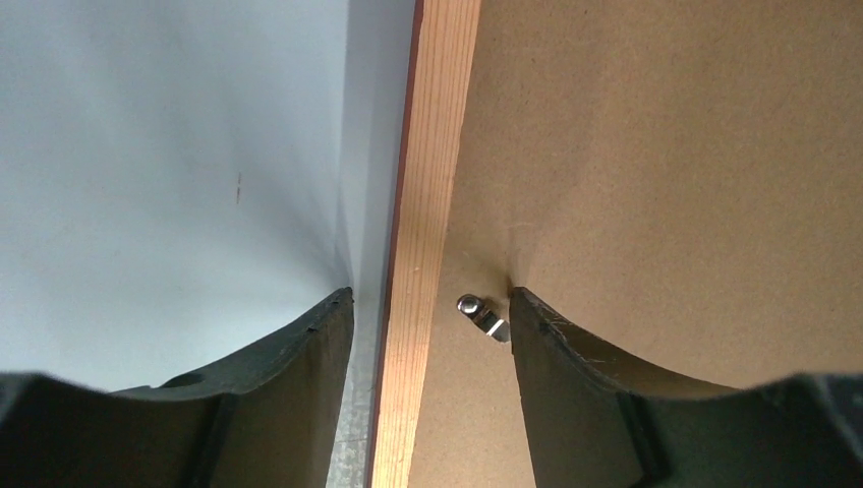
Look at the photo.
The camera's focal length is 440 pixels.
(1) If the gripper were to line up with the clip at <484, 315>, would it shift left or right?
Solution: right
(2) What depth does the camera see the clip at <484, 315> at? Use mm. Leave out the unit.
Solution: 158
